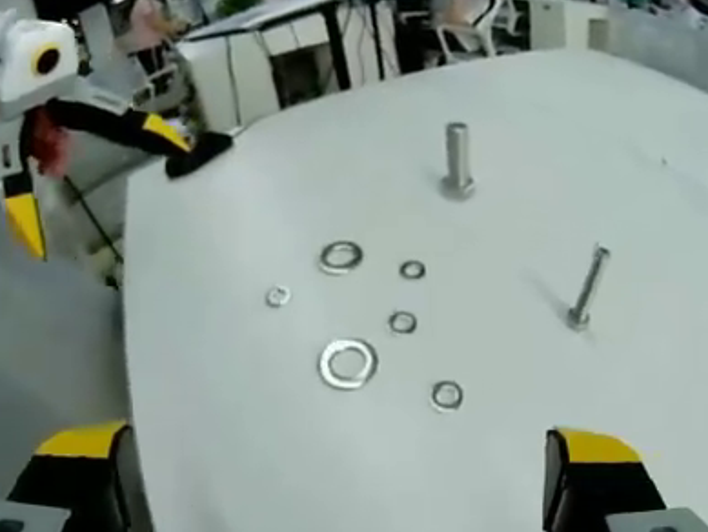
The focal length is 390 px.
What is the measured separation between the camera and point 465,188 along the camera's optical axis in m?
0.323

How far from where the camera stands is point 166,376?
22.8 centimetres

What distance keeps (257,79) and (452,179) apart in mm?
1997

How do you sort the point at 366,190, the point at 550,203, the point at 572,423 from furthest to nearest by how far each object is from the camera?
the point at 366,190, the point at 550,203, the point at 572,423

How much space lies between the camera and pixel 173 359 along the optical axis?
0.782ft

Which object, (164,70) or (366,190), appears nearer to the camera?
(366,190)

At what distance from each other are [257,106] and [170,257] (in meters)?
1.988

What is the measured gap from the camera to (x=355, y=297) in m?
0.261

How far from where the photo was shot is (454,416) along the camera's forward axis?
0.187 meters

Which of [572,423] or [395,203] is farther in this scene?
[395,203]

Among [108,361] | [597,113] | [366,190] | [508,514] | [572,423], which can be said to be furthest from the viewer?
[597,113]

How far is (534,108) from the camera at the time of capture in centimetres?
48.0

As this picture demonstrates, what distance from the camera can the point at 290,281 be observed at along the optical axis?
0.282m

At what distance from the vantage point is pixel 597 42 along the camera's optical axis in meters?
2.374

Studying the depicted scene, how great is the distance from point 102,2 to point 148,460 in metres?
5.152

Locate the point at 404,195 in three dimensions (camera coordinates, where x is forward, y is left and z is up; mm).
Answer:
(346, -47, 63)

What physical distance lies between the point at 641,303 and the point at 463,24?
217.3 centimetres

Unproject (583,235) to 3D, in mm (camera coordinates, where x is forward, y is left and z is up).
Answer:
(273, -186, 24)

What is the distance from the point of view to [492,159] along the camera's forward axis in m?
0.377

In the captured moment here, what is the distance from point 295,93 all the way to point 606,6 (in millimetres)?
2817

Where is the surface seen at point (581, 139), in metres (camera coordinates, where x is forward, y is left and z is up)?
(0.396, -0.280, 0.152)

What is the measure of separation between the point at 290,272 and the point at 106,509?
23.6cm

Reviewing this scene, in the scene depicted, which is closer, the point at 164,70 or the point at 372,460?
the point at 372,460
